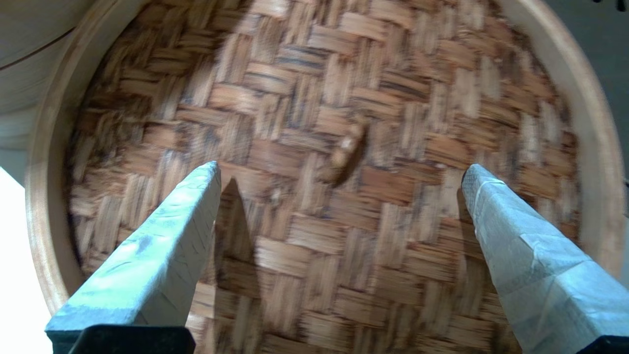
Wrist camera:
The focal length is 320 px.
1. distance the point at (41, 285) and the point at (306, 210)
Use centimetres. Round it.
11
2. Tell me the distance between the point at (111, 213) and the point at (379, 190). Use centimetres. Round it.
12
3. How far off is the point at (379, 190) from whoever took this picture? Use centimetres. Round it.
14
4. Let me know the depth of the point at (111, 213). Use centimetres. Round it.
14
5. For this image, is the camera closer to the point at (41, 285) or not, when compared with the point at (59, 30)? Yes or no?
yes
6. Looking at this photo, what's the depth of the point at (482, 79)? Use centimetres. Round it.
15
